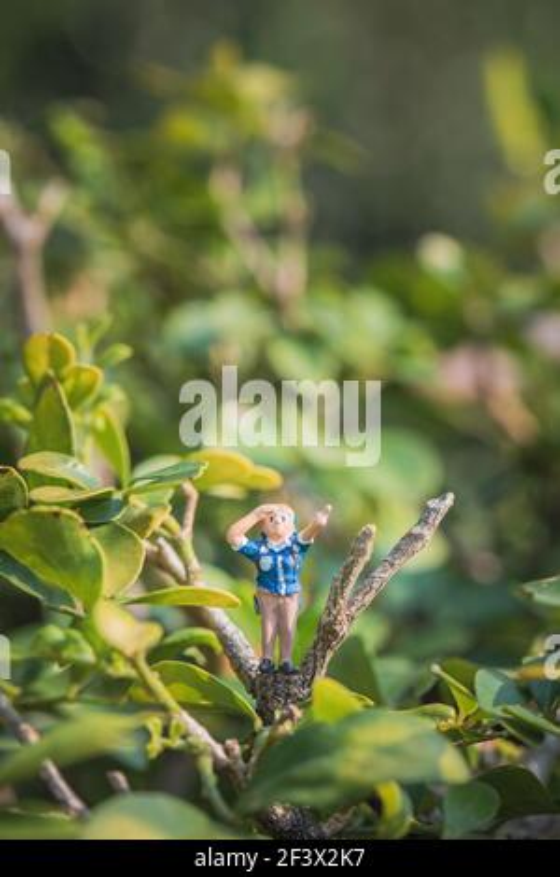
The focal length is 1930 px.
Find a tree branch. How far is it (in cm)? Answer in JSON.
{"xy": [348, 607], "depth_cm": 24.9}
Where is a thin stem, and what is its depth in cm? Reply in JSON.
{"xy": [180, 713], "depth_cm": 24.1}
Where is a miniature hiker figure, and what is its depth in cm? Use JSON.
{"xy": [277, 573], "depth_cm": 25.7}
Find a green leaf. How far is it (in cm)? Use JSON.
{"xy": [351, 762], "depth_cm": 22.3}
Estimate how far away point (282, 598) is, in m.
0.257
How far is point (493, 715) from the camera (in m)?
0.255
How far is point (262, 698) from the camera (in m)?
0.254
